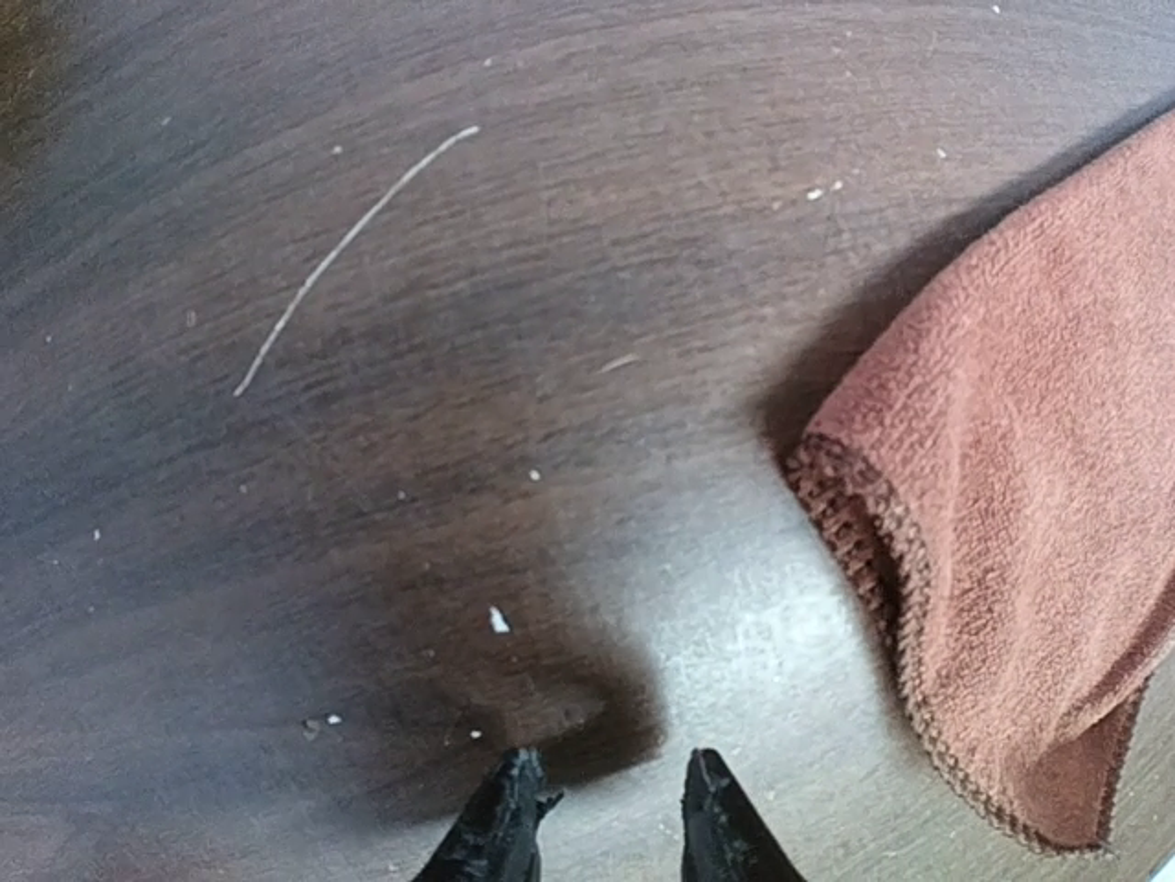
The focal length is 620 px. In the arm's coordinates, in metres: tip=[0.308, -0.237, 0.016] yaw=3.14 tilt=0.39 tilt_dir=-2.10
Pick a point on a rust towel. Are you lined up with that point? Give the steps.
Rust towel: pixel (984, 469)
Spot straight below the gripper: (600, 754)
Offset right in the picture ≈ 0.077 m
Offset up in the picture ≈ 0.050 m
Picture right, in the arm's axes = (cos(yaw), sin(yaw)) = (cos(3.14), sin(3.14)) = (-1.000, 0.002)
Picture up, in the arm's axes = (-sin(yaw), cos(yaw)) = (-0.002, -1.000)
Move = offset right · picture right + offset up · picture up = 0.077 · (-1.000, 0.002) + 0.050 · (-0.002, -1.000) = (-0.077, -0.050) m
New position = tip + move = (0.308, -0.237) + (-0.077, -0.050) = (0.231, -0.287) m
Distance to move = √((-0.077)² + (-0.050)²) = 0.092 m
Lined up (within 0.02 m)? 0.092 ≥ 0.02, so no
